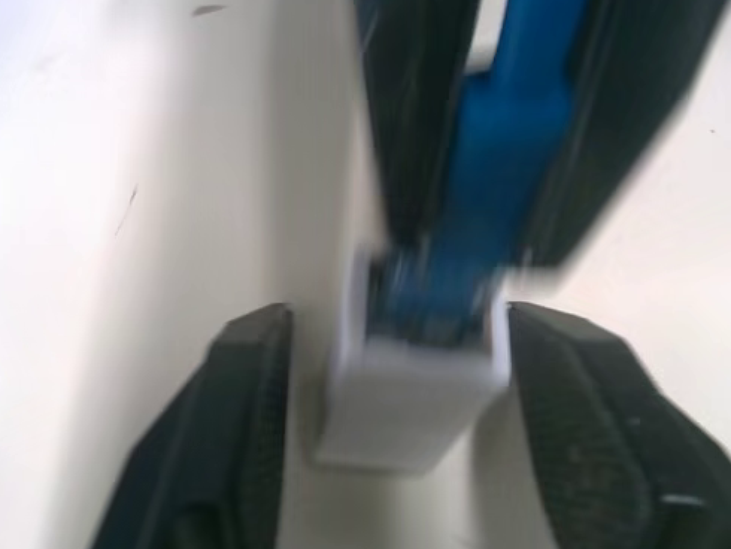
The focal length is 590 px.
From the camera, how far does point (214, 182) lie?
11.6 cm

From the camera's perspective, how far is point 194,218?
11.3 cm

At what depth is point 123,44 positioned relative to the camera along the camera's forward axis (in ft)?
0.430

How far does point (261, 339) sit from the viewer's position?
0.261 ft

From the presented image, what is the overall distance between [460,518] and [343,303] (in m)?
0.041

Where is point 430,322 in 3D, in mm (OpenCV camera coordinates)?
(8, 6, 78)

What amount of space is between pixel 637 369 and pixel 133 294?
0.272ft

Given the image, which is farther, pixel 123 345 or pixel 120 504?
pixel 123 345

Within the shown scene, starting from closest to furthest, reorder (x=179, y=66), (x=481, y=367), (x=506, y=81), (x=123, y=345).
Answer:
(x=506, y=81)
(x=481, y=367)
(x=123, y=345)
(x=179, y=66)

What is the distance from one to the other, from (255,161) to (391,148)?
65 millimetres

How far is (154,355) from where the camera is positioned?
0.333 feet

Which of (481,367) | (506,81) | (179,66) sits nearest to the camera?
(506,81)

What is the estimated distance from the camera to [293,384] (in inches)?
3.97

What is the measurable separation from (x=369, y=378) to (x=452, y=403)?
13mm

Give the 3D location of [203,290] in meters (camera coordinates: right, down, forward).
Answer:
(-0.030, 0.003, 0.107)

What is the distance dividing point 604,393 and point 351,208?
6.0cm

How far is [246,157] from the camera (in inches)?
4.67

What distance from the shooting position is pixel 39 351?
0.330 feet

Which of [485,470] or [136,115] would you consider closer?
[485,470]

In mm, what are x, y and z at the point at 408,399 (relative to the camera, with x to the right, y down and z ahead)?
(6, 17, 83)

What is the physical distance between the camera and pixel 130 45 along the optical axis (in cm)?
13.1

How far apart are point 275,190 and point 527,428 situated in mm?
64

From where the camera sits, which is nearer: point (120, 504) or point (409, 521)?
point (120, 504)
